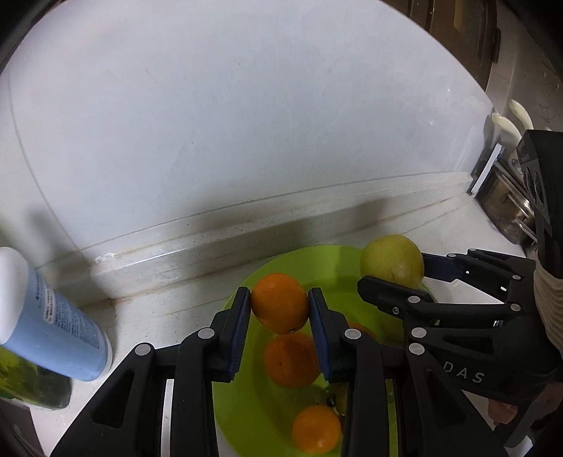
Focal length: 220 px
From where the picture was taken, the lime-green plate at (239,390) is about 4.7 inches away.
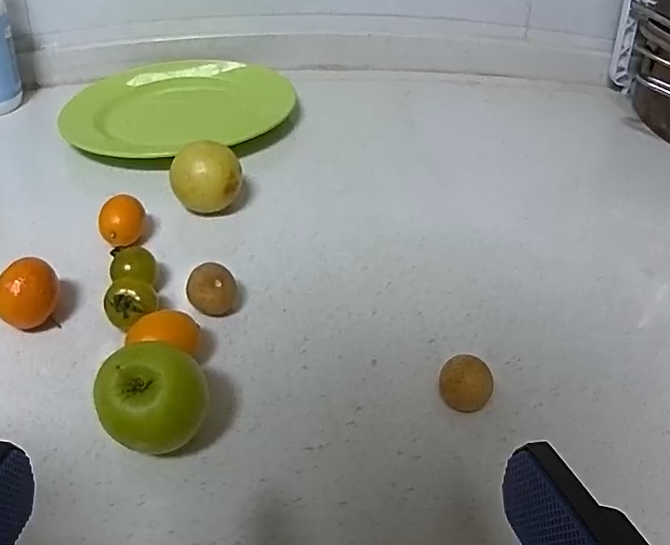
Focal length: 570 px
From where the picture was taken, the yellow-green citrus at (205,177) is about 14.3 inches away.
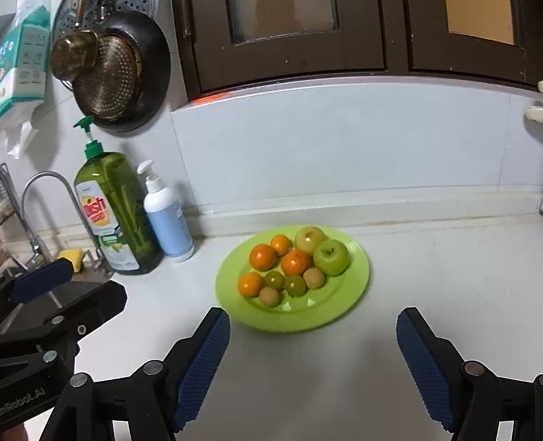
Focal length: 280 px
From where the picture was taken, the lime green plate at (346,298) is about 13.0 inches away.
